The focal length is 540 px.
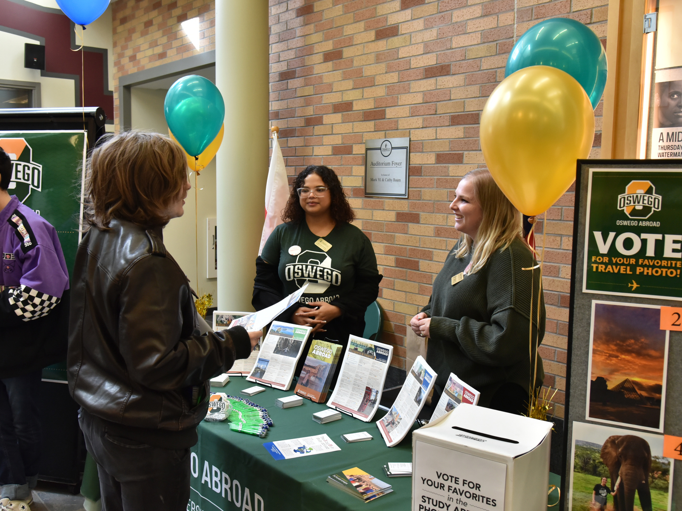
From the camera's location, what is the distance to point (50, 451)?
2.69 m

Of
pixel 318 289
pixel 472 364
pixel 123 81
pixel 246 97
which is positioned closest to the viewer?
pixel 472 364

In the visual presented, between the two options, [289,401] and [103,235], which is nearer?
[103,235]

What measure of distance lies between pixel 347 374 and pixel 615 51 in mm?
1421

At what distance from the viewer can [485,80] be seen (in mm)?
2975

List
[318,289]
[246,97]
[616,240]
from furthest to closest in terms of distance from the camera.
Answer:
[246,97] → [318,289] → [616,240]

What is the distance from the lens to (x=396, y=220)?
355 centimetres

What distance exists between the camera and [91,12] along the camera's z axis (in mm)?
2897

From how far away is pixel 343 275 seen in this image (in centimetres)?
246

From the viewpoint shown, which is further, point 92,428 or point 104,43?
point 104,43

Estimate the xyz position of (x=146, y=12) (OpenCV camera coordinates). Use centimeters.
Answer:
(-207, -259, 566)

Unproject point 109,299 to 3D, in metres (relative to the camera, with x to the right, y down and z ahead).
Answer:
(-0.54, 0.10, 1.24)

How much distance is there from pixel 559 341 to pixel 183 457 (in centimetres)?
206

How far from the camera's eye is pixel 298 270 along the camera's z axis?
97.6 inches

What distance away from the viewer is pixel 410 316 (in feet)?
11.6

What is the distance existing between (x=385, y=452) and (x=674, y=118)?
1722 millimetres

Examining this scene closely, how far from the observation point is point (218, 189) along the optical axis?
392 centimetres

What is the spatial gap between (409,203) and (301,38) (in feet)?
5.35

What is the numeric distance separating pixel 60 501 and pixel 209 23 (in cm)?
399

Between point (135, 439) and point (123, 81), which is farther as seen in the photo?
point (123, 81)

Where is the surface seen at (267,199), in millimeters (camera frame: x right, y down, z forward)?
(-502, -386, 3665)

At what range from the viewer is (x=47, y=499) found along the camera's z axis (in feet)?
8.70

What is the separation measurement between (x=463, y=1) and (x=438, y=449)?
271 centimetres
